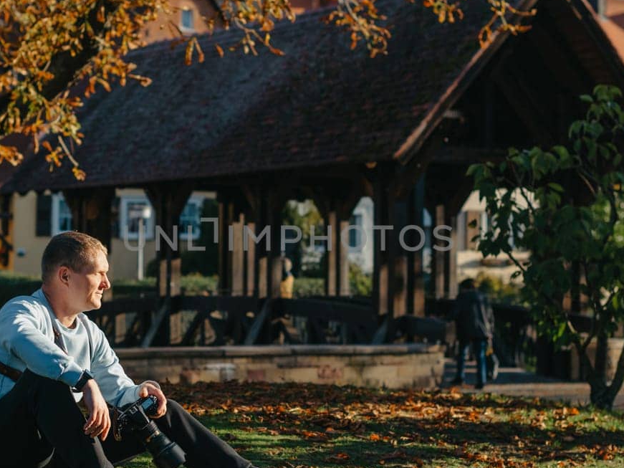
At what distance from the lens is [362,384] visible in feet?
50.6

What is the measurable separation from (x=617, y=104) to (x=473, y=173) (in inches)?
57.7

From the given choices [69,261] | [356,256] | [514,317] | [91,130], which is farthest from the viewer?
[356,256]

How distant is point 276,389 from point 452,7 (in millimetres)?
4165

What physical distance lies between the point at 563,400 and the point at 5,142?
2305 cm

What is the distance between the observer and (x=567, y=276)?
12.2 m

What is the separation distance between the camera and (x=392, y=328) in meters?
18.7

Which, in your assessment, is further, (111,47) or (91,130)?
(91,130)

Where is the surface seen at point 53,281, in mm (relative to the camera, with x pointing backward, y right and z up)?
(-5798, -1162, -213)

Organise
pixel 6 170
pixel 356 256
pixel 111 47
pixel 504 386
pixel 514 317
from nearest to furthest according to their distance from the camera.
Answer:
1. pixel 111 47
2. pixel 504 386
3. pixel 514 317
4. pixel 6 170
5. pixel 356 256

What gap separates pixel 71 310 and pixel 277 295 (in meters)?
15.8

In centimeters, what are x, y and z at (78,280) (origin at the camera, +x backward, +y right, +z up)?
(-577, -104, -21)

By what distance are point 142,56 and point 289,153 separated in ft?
34.9

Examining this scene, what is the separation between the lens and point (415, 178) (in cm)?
1833

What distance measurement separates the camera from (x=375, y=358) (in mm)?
15667

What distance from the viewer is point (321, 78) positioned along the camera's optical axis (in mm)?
21039

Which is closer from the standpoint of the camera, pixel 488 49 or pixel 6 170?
pixel 488 49

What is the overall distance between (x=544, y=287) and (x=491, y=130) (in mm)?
8046

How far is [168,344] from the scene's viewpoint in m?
24.3

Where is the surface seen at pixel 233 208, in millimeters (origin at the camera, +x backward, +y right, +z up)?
(-27113, -1652, 541)

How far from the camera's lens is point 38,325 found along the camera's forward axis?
221 inches

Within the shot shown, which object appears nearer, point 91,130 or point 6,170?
point 91,130

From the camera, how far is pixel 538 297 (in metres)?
12.8
